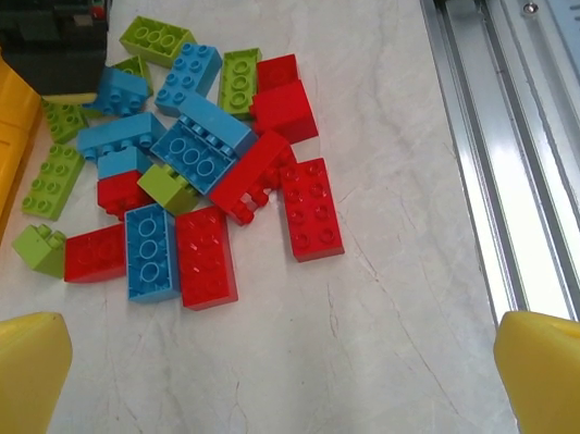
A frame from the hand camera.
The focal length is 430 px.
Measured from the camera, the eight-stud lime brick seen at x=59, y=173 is 0.35 m away.
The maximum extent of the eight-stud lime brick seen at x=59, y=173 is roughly 0.06 m.
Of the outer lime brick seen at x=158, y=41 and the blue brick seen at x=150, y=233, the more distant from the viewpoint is the outer lime brick.
